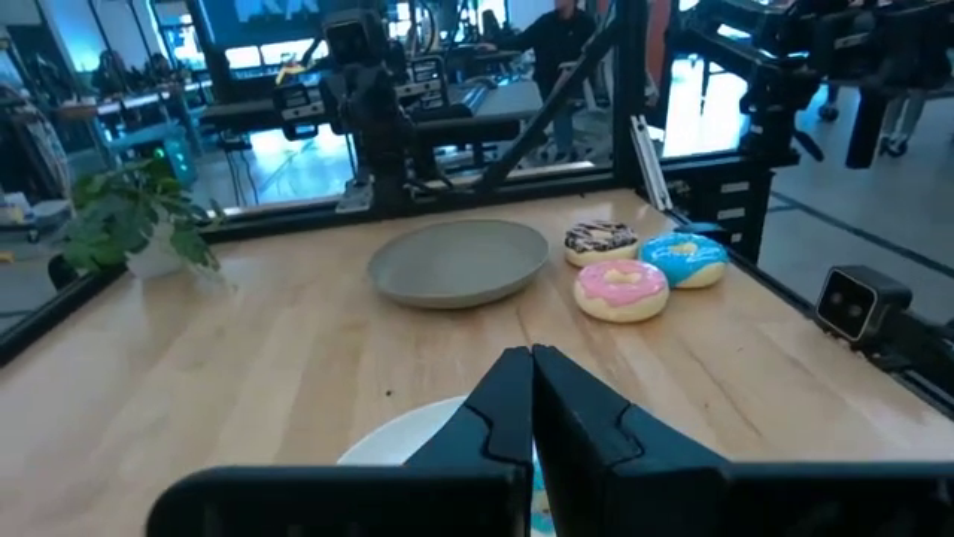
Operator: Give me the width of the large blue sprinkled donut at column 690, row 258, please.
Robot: 8.2 cm
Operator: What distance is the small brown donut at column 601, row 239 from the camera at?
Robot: 52.4 cm
